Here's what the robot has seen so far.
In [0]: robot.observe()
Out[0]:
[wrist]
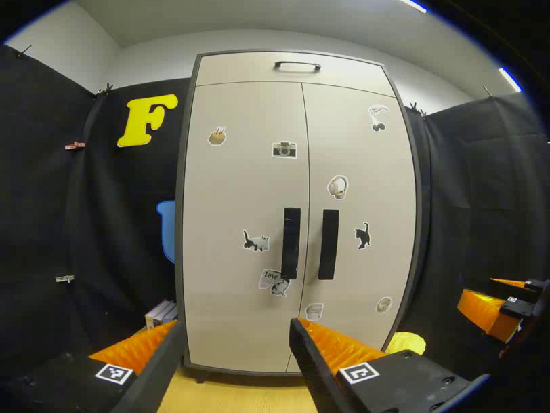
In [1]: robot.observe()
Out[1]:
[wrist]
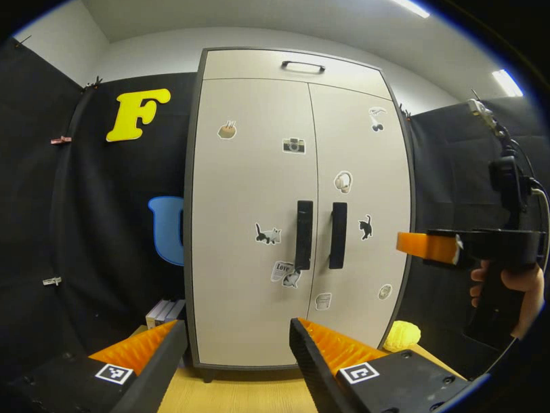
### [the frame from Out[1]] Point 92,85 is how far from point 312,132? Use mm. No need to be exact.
approximately 1180 mm

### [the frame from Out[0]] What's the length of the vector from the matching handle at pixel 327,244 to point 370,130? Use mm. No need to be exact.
approximately 300 mm

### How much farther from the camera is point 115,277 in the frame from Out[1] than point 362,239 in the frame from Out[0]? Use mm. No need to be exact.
284 mm

